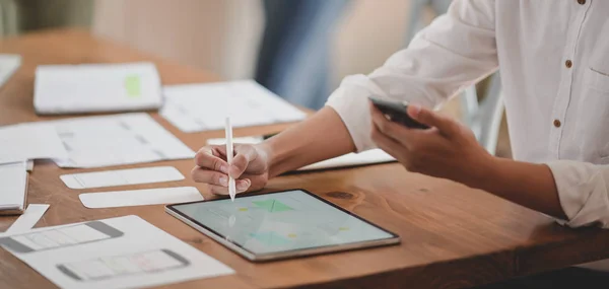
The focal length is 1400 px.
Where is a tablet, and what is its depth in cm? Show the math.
Pixel: (281, 224)
Edges: (165, 210), (399, 238)
Apparent span = √((399 - 165)² + (238 - 210)²) = 236 px
Actual span ≈ 30.4 cm
Depth = focal length × actual span / apparent span = 1400 × 30.4 / 236 = 180.3 cm
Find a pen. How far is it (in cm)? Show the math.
Pixel: (229, 156)
Edges: (227, 117), (232, 201)
Apparent span = √((232 - 227)² + (201 - 117)²) = 84 px
Actual span ≈ 11.7 cm
Depth = focal length × actual span / apparent span = 1400 × 11.7 / 84 = 195.0 cm
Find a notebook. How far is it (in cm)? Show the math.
Pixel: (325, 163)
Edges: (207, 141), (392, 161)
Apparent span = √((392 - 207)² + (161 - 141)²) = 186 px
Actual span ≈ 28.8 cm
Depth = focal length × actual span / apparent span = 1400 × 28.8 / 186 = 216.8 cm
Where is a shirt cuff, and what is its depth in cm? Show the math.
Pixel: (355, 109)
Edges: (350, 76), (362, 150)
Apparent span = √((362 - 350)² + (150 - 76)²) = 75 px
Actual span ≈ 11.5 cm
Depth = focal length × actual span / apparent span = 1400 × 11.5 / 75 = 214.7 cm
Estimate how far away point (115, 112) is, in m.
2.513
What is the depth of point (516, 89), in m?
2.141
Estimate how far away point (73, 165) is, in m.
2.111
